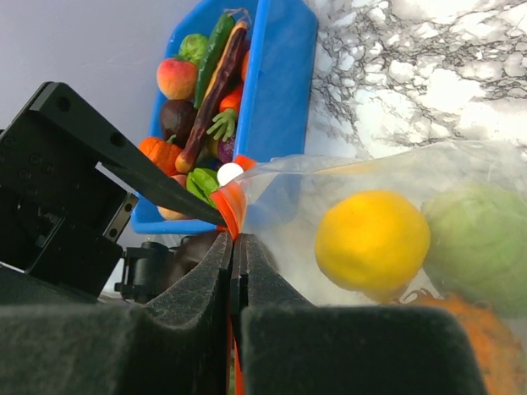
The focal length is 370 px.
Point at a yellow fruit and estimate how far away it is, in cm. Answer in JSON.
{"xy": [372, 238], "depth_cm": 22.9}
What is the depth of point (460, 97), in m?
0.354
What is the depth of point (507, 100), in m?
0.321
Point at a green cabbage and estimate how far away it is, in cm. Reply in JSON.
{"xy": [499, 260], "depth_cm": 23.8}
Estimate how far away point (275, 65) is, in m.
0.462
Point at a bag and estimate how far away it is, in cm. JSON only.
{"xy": [408, 234], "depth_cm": 23.1}
